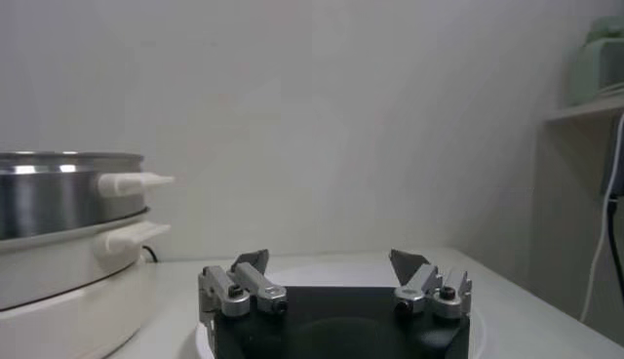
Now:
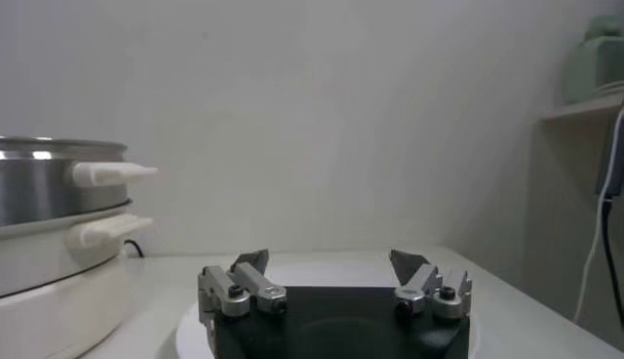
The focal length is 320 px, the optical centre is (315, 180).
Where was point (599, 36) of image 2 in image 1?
[600, 38]
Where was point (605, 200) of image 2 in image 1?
[611, 200]
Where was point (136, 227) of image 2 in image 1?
[155, 234]
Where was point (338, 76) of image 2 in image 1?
[344, 83]
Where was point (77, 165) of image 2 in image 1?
[102, 176]
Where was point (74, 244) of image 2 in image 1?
[100, 251]
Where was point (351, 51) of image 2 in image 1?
[356, 58]
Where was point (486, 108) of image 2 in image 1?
[490, 111]
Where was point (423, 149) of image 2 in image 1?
[429, 152]
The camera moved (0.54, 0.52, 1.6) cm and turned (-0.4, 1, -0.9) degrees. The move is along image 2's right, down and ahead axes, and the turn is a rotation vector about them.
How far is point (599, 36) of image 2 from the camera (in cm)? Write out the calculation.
Same point in image 1: (600, 38)
Lens distortion: small
Corrected for the turn = (600, 38) rotated by (0.4, -1, 0.9) degrees = (593, 42)
Parallax in x = 593 - 599 = -6 px, too small to triangulate
Depth ≈ 66.4 cm
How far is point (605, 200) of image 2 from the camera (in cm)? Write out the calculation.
Same point in image 1: (611, 200)
Lens distortion: small
Corrected for the turn = (611, 200) rotated by (0.4, -1, 0.9) degrees = (600, 202)
Parallax in x = 600 - 605 = -5 px, too small to triangulate
Depth ≈ 48.4 cm
